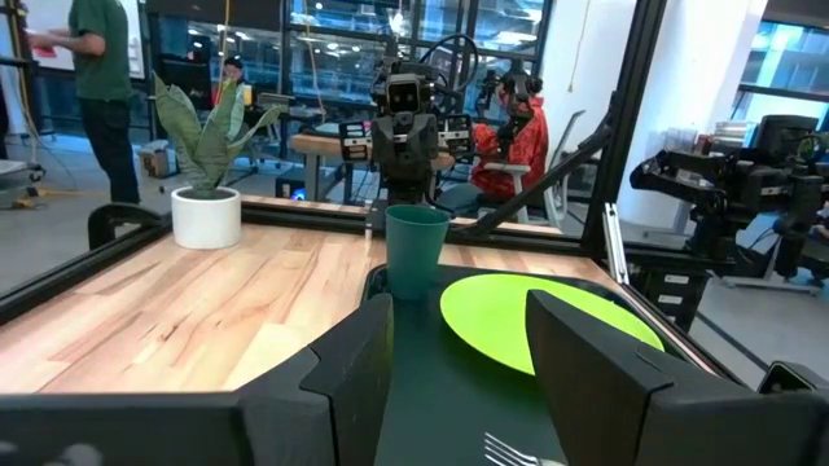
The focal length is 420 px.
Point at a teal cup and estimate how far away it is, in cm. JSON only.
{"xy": [404, 234], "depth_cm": 51.1}
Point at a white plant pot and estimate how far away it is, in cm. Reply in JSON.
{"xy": [205, 218], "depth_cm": 61.0}
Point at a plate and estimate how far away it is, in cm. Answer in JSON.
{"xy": [485, 298], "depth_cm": 54.3}
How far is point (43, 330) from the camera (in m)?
0.395
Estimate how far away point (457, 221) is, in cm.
90.2
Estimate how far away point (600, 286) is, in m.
0.627
